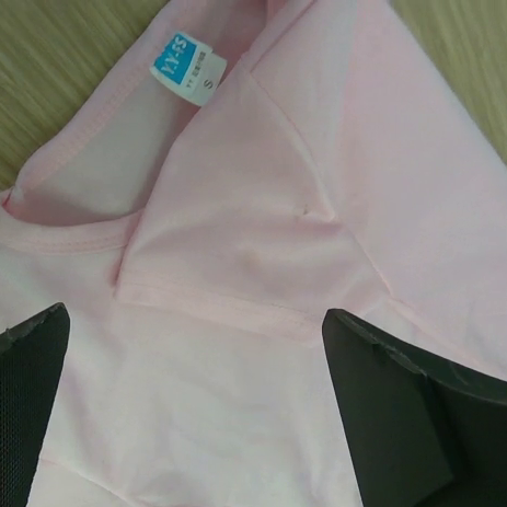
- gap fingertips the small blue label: 4.6 inches
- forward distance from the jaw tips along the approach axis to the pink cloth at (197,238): 3.0 inches
